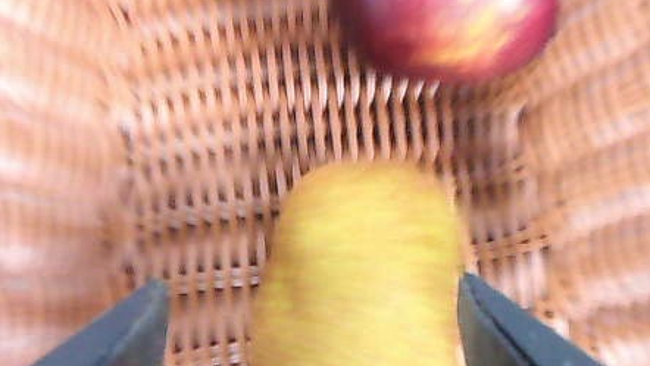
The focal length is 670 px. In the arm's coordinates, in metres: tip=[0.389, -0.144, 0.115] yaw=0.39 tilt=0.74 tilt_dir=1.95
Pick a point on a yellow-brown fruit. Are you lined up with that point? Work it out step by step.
Yellow-brown fruit: pixel (356, 297)
Where the gripper would land if lowered vertically: (317, 321)
Gap right in the image: about 0.010 m
Gap up in the image: about 0.006 m
Image right, in the arm's axes = (cos(yaw), sin(yaw)) = (cos(0.39), sin(0.39)) = (0.925, 0.380)
Image up, in the arm's axes = (-sin(yaw), cos(yaw)) = (-0.380, 0.925)
Move = gap right * image right + gap up * image up = 0.010 * (0.925, 0.380) + 0.006 * (-0.380, 0.925) = (0.007, 0.009) m
New position = tip + move = (0.389, -0.144) + (0.007, 0.009) = (0.396, -0.135) m
Distance to move = sqrt(0.007^2 + 0.009^2) = 0.011 m
Lined up (within 0.02 m)? 0.011 < 0.02, so yes
